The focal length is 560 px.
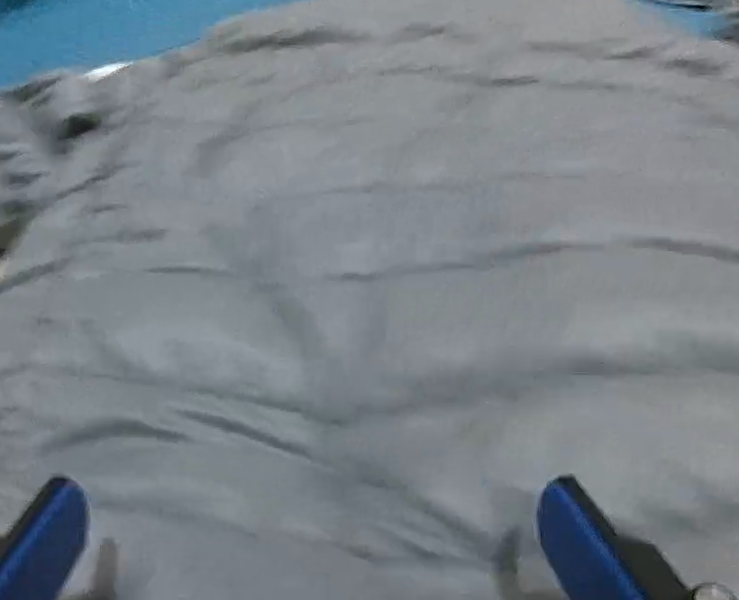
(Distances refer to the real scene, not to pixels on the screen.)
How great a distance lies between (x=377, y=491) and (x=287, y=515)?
0.024 metres

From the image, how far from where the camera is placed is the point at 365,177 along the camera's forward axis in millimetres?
231

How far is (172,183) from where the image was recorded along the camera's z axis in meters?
0.232

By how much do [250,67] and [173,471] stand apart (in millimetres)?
254

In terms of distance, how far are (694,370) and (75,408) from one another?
19.4 centimetres

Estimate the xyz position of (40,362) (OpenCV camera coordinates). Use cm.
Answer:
(-11.2, 2.0, 16.5)

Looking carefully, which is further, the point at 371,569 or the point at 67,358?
the point at 67,358

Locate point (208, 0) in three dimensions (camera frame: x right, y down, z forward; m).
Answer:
(-0.156, -0.313, 0.497)

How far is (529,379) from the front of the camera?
156 mm

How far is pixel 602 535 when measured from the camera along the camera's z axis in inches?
3.42

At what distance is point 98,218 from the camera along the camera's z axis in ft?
0.702

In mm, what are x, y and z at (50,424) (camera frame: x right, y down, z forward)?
(-98, 38, 149)

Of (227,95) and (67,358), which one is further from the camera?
(227,95)

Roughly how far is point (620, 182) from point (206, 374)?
0.591ft

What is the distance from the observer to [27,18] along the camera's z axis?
1.744ft

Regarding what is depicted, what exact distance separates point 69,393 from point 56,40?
476 millimetres

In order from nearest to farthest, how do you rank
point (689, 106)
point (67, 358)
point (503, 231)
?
point (67, 358) < point (503, 231) < point (689, 106)

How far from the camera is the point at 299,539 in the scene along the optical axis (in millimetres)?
129

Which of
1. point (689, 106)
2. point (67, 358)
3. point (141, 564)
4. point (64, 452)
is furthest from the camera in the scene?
point (689, 106)

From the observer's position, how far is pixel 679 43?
323 mm

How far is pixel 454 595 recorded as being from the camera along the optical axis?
116 millimetres

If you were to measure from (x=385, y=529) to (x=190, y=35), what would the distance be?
17.54 inches
